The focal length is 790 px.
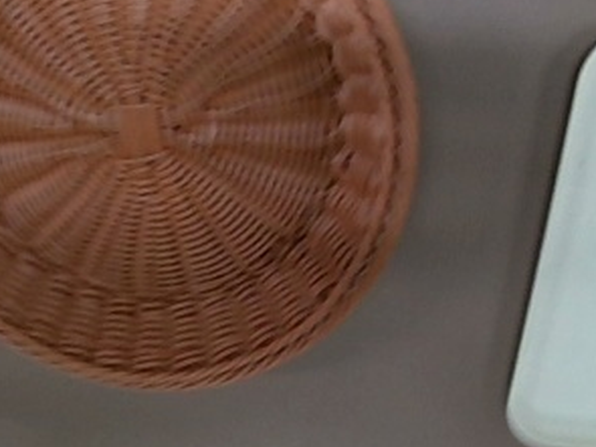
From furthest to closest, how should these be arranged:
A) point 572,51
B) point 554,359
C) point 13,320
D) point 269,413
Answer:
point 269,413, point 554,359, point 13,320, point 572,51

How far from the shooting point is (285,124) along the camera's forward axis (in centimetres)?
43.5

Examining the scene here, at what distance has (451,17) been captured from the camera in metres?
0.420

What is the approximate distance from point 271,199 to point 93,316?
13.2 centimetres

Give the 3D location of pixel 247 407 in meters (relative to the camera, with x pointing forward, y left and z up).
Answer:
(0.521, 0.034, -0.124)

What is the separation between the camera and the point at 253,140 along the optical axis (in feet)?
1.441

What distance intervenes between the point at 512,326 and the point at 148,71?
0.264 meters

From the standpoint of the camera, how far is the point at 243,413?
0.524 m

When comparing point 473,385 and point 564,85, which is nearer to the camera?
point 564,85

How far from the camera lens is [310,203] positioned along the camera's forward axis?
449 mm

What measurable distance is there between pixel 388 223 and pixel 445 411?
17.0 cm

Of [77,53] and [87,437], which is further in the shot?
[87,437]

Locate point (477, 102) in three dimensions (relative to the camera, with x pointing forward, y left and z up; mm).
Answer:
(436, -97, 65)

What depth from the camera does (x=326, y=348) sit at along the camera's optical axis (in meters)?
0.500

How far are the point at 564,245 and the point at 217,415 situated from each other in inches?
9.78

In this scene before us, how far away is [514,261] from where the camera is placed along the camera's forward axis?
469mm

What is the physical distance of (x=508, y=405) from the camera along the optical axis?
50.0 cm

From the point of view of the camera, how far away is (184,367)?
1.500ft

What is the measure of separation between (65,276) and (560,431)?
0.331 metres

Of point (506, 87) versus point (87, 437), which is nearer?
point (506, 87)

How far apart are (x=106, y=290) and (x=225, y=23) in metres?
0.177

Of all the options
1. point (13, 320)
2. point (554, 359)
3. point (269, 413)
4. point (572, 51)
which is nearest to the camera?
point (572, 51)

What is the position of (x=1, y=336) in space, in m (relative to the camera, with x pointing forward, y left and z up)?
(0.448, 0.175, -0.067)
